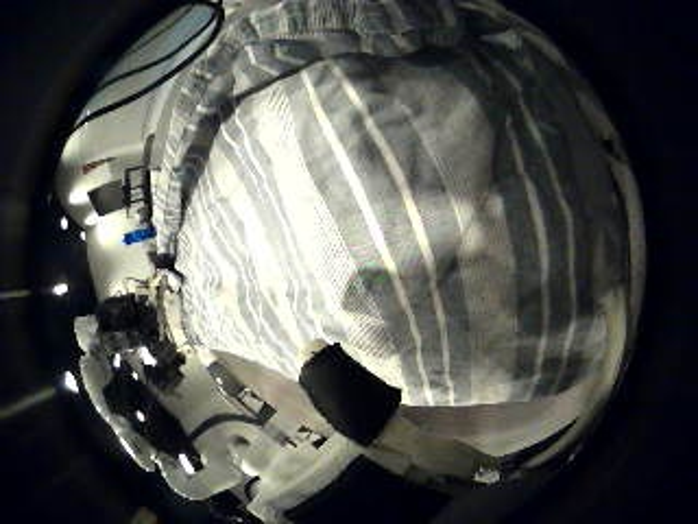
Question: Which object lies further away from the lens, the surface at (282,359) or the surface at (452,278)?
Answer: The surface at (282,359)

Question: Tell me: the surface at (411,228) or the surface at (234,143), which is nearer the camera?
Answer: The surface at (411,228)

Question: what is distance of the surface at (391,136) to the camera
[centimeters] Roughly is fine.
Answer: 5 cm

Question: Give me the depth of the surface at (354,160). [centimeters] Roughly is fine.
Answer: 6 cm

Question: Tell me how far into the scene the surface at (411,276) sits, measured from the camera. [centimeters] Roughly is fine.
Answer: 7 cm

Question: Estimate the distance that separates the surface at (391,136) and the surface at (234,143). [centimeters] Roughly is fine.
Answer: 11 cm

